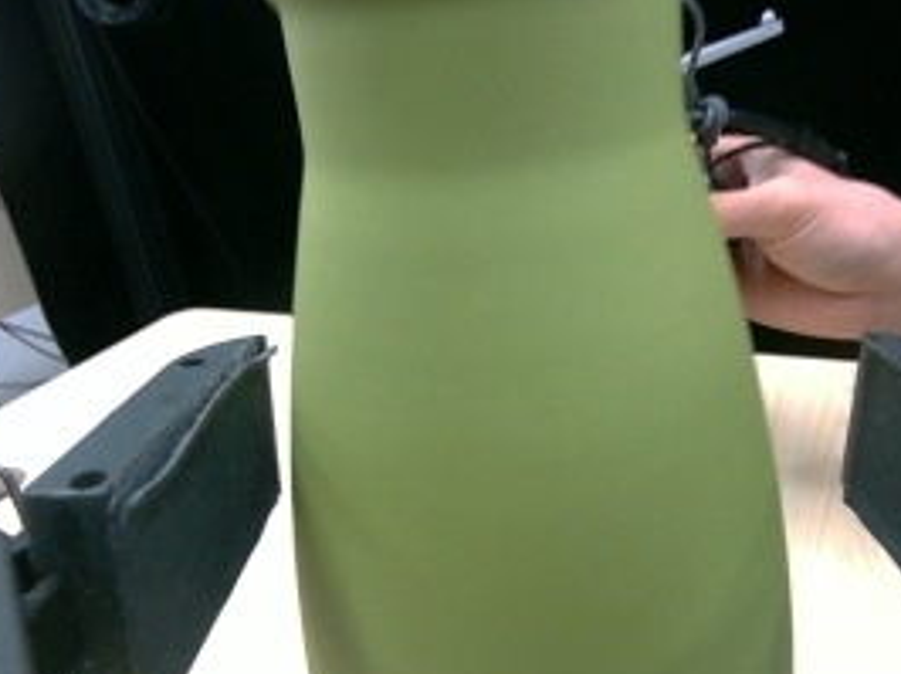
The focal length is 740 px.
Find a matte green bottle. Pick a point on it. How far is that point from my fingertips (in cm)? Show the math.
Where the fingertips would meet: pixel (567, 367), depth ≈ 11.4 cm
Matte green bottle: pixel (536, 499), depth ≈ 7.0 cm
Forward = object depth - fingertip depth = 7.0 - 11.4 = -4.4 cm
Right of the fingertips ≈ -0.7 cm
Down from the fingertips ≈ 1.0 cm
Straight-line distance = √(forward² + right² + down²) = √((-4.4)² + (-0.7)² + 1.0²) = 4.6 cm
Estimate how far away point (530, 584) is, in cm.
7.2
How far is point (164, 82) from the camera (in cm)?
138.6
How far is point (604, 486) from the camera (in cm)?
7.0
